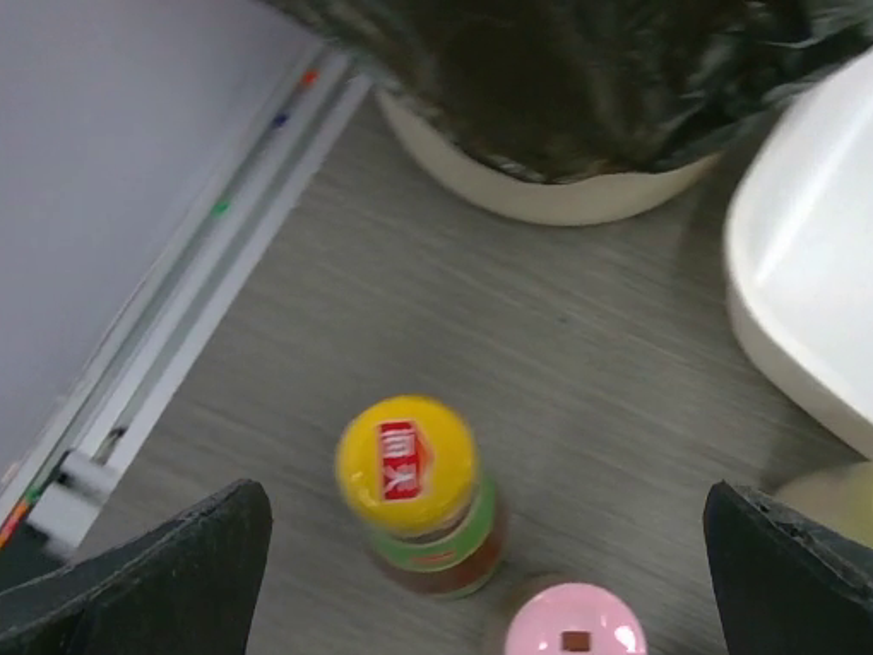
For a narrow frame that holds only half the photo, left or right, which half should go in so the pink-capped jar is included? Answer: Right
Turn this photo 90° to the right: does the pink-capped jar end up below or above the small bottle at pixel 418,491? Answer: Below
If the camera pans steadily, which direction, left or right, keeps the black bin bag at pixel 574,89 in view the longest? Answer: Right
